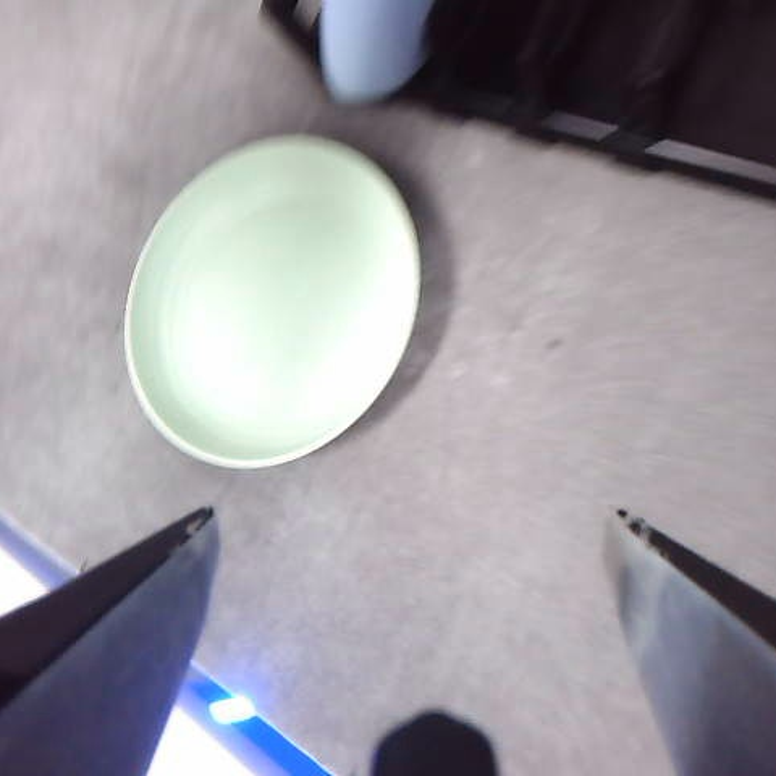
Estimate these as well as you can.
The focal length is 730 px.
How far left or right should I steer the arm to line up with the green plate at pixel <275, 299>? Tell me briefly.
Around 92 millimetres to the left.
How far must I push the gripper forward so the fingertips line up with the green plate at pixel <275, 299>? Tell me briefly.
Roughly 324 millimetres.
